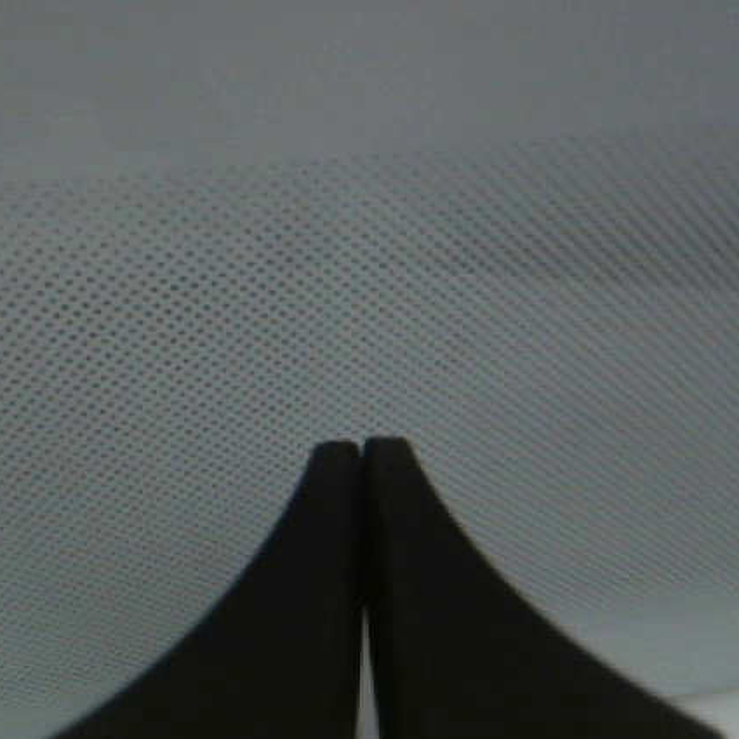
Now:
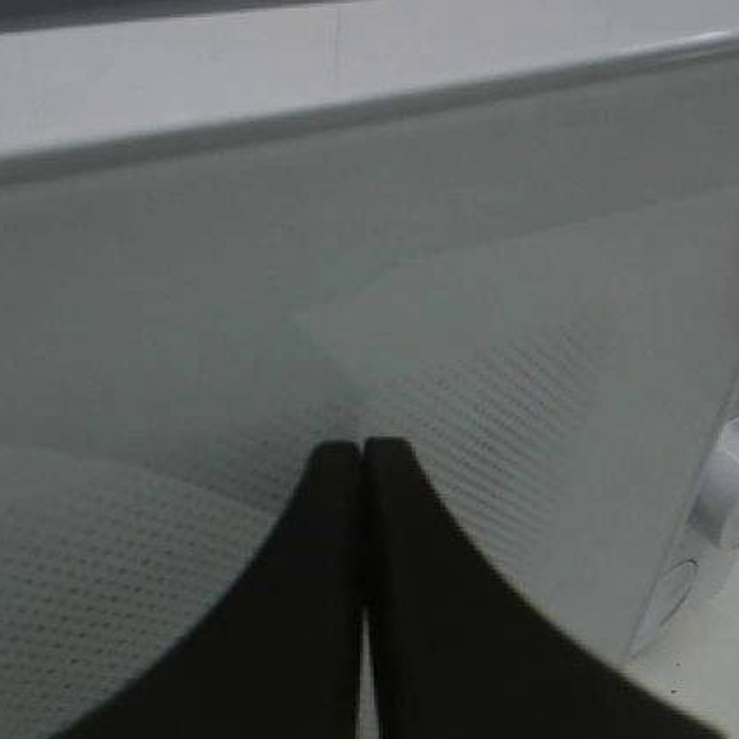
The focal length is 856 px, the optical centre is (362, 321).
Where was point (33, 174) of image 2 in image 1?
out of view
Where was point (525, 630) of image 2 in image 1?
on the gripper
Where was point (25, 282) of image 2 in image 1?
out of view
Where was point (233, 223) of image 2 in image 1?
out of view
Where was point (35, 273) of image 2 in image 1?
out of view
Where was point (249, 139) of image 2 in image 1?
out of view
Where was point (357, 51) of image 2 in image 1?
out of view
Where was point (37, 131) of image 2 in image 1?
out of view
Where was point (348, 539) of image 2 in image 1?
on the gripper
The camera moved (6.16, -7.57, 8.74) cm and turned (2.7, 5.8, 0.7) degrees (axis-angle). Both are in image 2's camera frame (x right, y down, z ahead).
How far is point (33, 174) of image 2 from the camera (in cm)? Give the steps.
Same point in image 1: out of view, so can't triangulate
Estimated depth: about 8.5 cm
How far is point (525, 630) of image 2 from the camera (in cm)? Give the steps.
Same point in image 1: it moves with the camera, so can't triangulate
Estimated depth: about 7.3 cm
